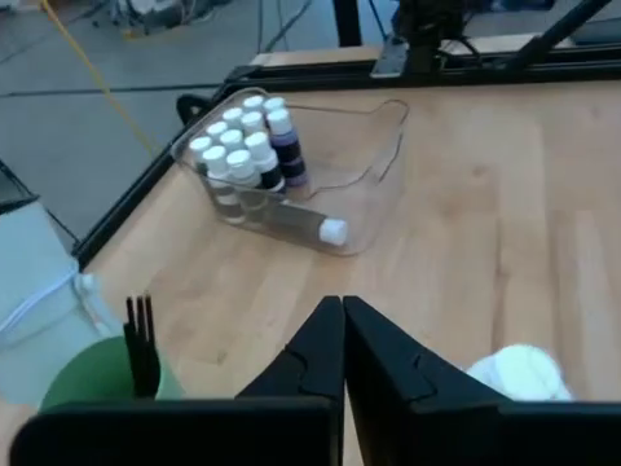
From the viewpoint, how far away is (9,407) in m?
0.403

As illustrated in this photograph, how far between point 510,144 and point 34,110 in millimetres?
3687

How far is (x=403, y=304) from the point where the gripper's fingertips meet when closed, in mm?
320

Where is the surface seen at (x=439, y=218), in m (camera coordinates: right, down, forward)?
(0.149, -0.017, 0.491)

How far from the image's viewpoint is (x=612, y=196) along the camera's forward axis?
18.43 inches

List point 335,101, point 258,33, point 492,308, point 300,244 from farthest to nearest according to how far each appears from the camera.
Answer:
point 258,33, point 335,101, point 300,244, point 492,308

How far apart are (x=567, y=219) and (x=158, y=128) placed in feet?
8.527

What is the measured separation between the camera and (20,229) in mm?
309

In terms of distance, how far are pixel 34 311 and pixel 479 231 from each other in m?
0.431

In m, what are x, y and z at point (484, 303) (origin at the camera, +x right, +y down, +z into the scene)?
(0.164, 0.067, 0.399)

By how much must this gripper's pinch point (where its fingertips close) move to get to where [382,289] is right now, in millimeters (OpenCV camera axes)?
(66, 38, 322)

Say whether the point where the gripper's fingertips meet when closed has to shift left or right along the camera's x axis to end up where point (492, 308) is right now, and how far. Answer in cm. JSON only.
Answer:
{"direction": "right", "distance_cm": 16.2}

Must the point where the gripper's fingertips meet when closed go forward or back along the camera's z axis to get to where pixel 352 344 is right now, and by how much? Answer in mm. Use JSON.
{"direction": "back", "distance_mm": 23}

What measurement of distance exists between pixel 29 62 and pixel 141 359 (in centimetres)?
497.2

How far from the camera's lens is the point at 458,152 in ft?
1.888

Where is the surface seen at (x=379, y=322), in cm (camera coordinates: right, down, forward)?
(1.5, 1.9, 8.9)

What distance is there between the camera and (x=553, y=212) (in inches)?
18.37

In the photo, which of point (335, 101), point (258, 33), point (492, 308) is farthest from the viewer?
point (258, 33)

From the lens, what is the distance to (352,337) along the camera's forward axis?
8.6 cm

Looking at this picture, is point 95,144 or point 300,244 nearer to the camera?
point 300,244

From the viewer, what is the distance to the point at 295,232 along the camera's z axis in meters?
0.489

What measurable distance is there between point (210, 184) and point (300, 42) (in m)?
3.016

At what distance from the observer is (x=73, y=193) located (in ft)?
7.378

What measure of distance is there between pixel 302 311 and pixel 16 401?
25.9 centimetres

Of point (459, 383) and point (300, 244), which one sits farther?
point (300, 244)

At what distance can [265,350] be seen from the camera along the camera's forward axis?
40.4cm

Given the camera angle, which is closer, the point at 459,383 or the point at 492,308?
the point at 459,383
